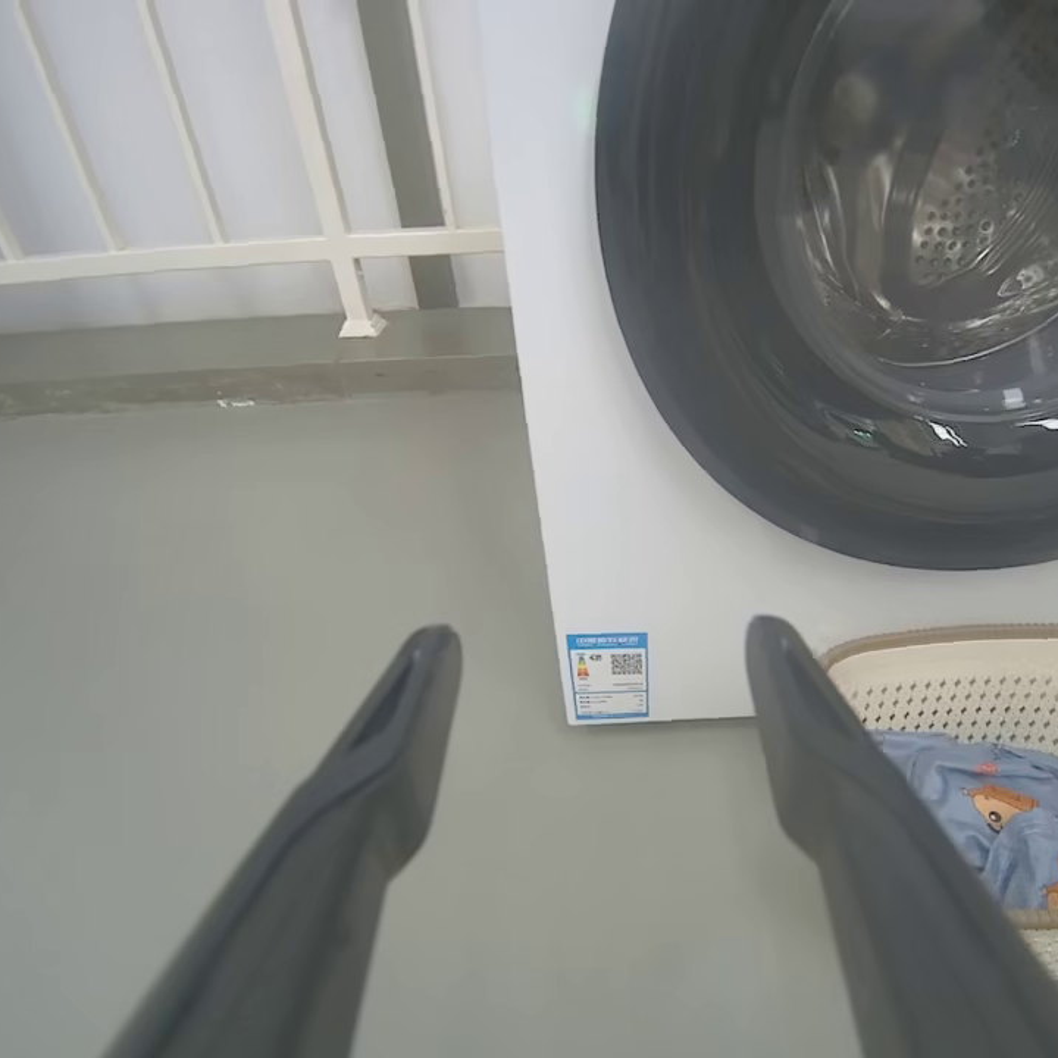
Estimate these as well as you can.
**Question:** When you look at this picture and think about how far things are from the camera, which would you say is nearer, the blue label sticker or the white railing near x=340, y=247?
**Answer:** the blue label sticker

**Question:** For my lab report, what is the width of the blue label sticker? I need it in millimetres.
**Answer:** about 59 mm

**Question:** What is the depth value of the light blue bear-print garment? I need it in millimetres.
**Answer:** about 452 mm

